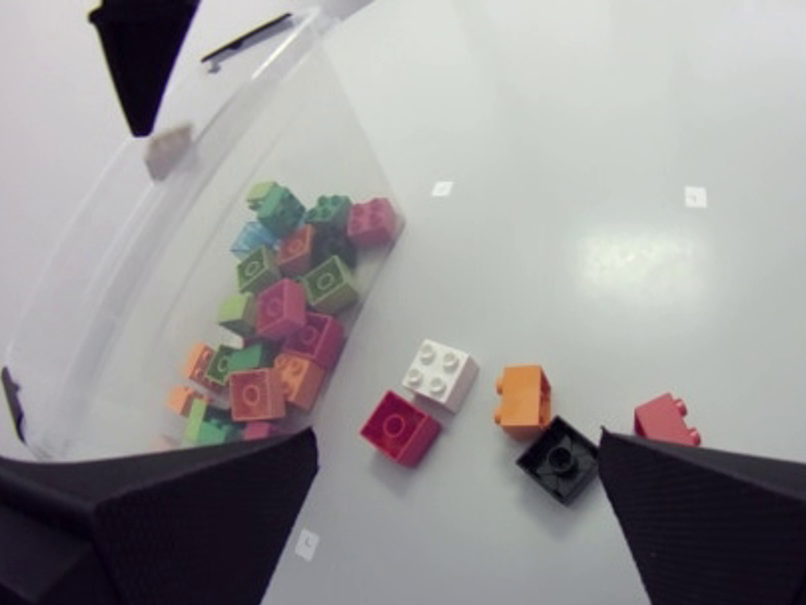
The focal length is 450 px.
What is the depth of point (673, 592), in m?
0.063
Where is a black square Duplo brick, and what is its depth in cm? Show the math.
Pixel: (561, 458)
Edge pixels: (541, 484), (584, 436)
Size in the image = sqrt((584 - 541)^2 + (484 - 436)^2) = 64 px
Physical size: about 3.2 cm
Depth = focal length * physical size / size in the image = 450 * 3.2 / 64 = 22.5 cm
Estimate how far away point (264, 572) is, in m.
0.073
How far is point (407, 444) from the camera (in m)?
0.236
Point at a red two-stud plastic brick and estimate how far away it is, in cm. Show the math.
Pixel: (402, 430)
Edge pixels: (385, 452), (415, 407)
Size in the image = sqrt((415 - 385)^2 + (452 - 407)^2) = 54 px
Physical size: about 3.2 cm
Depth = focal length * physical size / size in the image = 450 * 3.2 / 54 = 26.7 cm
